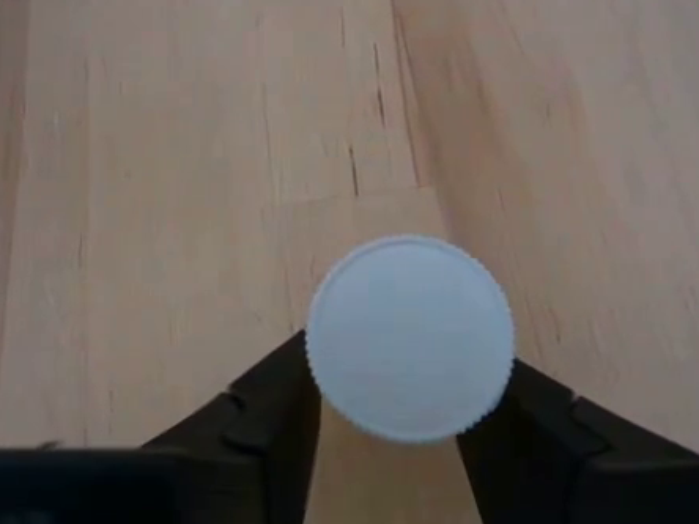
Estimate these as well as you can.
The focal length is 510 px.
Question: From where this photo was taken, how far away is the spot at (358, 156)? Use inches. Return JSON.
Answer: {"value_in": 5.5}

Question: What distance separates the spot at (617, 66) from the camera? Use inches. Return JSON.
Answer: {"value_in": 5.9}

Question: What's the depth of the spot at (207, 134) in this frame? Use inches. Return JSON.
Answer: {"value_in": 5.6}

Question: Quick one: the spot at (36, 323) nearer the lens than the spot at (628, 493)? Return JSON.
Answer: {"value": false}

